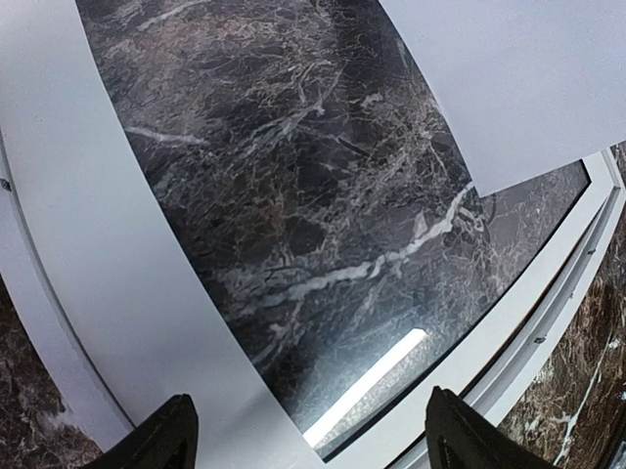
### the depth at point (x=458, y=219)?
The depth is 6.5 inches.

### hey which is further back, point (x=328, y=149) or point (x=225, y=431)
Point (x=328, y=149) sits farther back.

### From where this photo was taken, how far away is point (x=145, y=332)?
4.4 inches from the camera.

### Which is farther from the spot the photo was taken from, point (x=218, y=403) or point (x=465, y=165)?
It would be point (x=465, y=165).

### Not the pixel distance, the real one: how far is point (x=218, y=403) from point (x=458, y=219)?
Around 5.7 inches.

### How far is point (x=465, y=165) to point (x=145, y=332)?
Roughly 7.1 inches.

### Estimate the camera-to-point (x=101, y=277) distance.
About 4.2 inches.

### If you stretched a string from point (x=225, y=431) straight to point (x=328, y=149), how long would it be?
The distance is about 5.0 inches.

